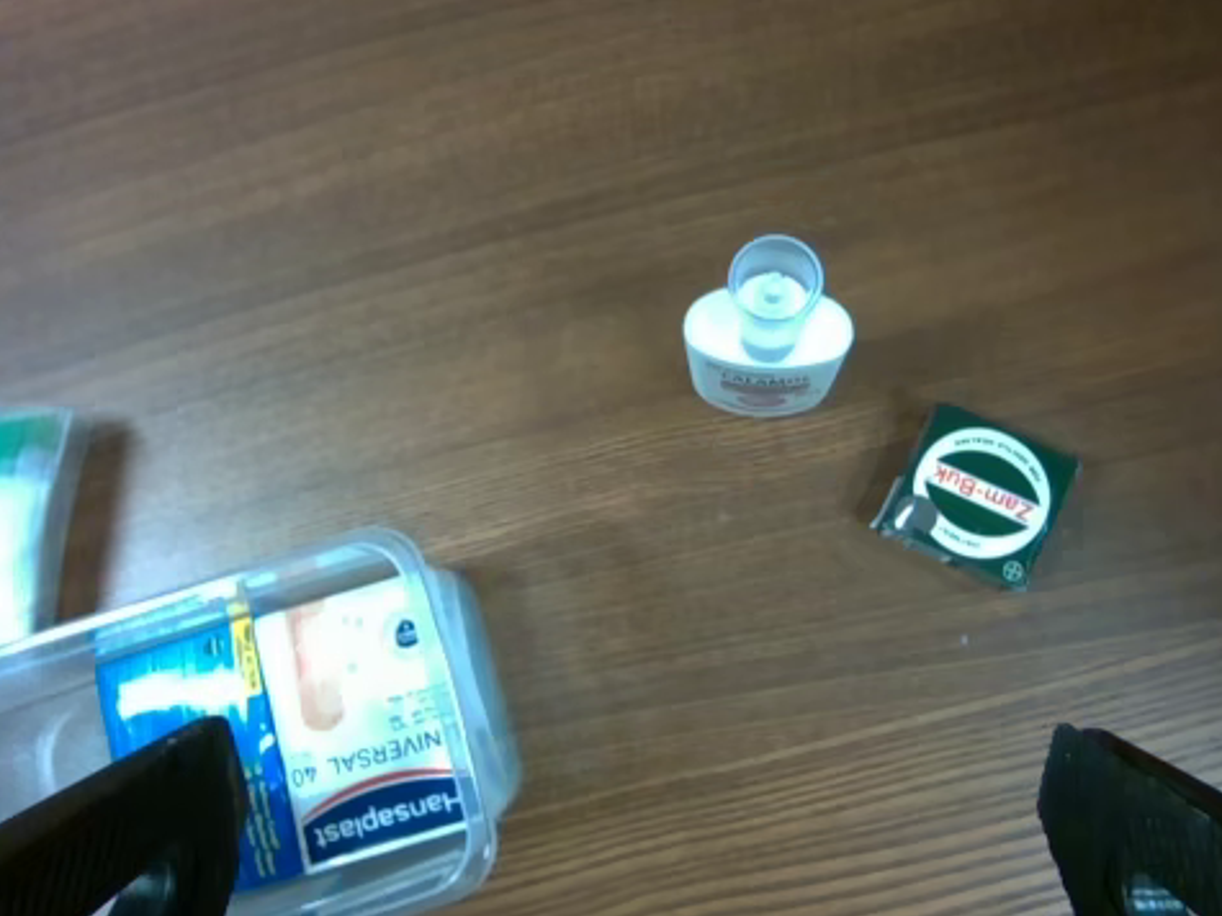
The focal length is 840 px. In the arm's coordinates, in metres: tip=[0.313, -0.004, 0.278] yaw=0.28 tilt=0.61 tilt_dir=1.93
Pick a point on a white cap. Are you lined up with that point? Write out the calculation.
White cap: at (765, 343)
Spot straight below the gripper: (702, 646)
Gap right in the picture ≈ 0.024 m
Gap up in the picture ≈ 0.109 m
Picture right, in the arm's axes = (cos(yaw), sin(yaw)) = (cos(0.28), sin(0.28)) = (0.961, 0.276)
Picture up, in the arm's axes = (-sin(yaw), cos(yaw)) = (-0.276, 0.961)
Move = gap right × picture right + gap up × picture up = 0.024 × (0.961, 0.276) + 0.109 × (-0.276, 0.961) = (-0.007, 0.111) m
Goal = tip + move = (0.313, -0.004) + (-0.007, 0.111) = (0.306, 0.107) m
Distance to move = √((-0.007)² + 0.111²) = 0.111 m
Lined up (within 0.02 m)? 0.111 ≥ 0.02, so no
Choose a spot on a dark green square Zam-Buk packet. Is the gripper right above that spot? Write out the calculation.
Dark green square Zam-Buk packet: at (976, 497)
Spot straight below the gripper: (702, 646)
Gap right in the picture ≈ 0.119 m
Gap up in the picture ≈ 0.065 m
Picture right, in the arm's axes = (cos(yaw), sin(yaw)) = (cos(0.28), sin(0.28)) = (0.961, 0.276)
Picture up, in the arm's axes = (-sin(yaw), cos(yaw)) = (-0.276, 0.961)
Move = gap right × picture right + gap up × picture up = 0.119 × (0.961, 0.276) + 0.065 × (-0.276, 0.961) = (0.096, 0.095) m
Goal = tip + move = (0.313, -0.004) + (0.096, 0.095) = (0.409, 0.091) m
Distance to move = √(0.096² + 0.095²) = 0.135 m
Lined up (within 0.02 m)? 0.135 ≥ 0.02, so no
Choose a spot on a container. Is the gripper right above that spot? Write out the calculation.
Container: at (454, 636)
Spot straight below the gripper: (702, 646)
Gap right in the picture ≈ -0.109 m
Gap up in the picture ≈ 0.004 m
Picture right, in the arm's axes = (cos(yaw), sin(yaw)) = (cos(0.28), sin(0.28)) = (0.961, 0.276)
Picture up, in the arm's axes = (-sin(yaw), cos(yaw)) = (-0.276, 0.961)
Move = gap right × picture right + gap up × picture up = -0.109 × (0.961, 0.276) + 0.004 × (-0.276, 0.961) = (-0.106, -0.026) m
Goal = tip + move = (0.313, -0.004) + (-0.106, -0.026) = (0.207, -0.030) m
Distance to move = √((-0.106)² + (-0.026)²) = 0.109 m
Lined up (within 0.02 m)? 0.109 ≥ 0.02, so no
